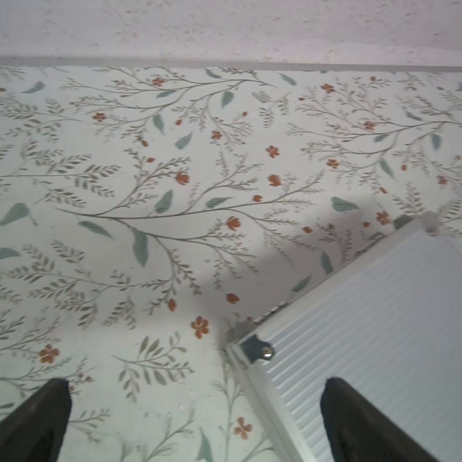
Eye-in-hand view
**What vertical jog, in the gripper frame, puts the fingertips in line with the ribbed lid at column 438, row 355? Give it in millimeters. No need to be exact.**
67 millimeters down

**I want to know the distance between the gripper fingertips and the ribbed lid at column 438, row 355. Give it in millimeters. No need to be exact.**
194 millimeters

